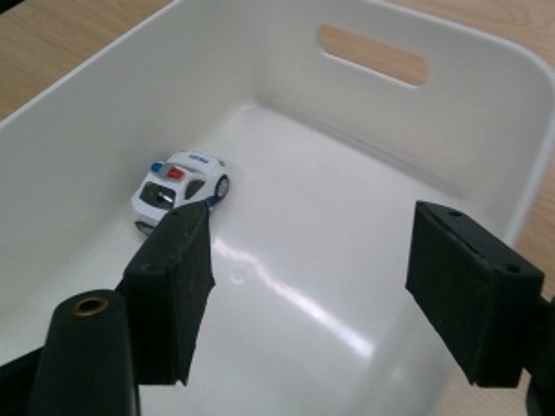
Estimate depth: the surface at (381, 103). I need it in cm. Round it. Leave out the unit.
24
Estimate depth: the surface at (136, 57). I need it in cm. Round it. Leave out the unit.
22
Estimate depth: the surface at (125, 107). I need it in cm. Round it. Leave out the unit.
23
Estimate depth: the surface at (541, 244). I need it in cm. Round it. Leave out the unit.
22
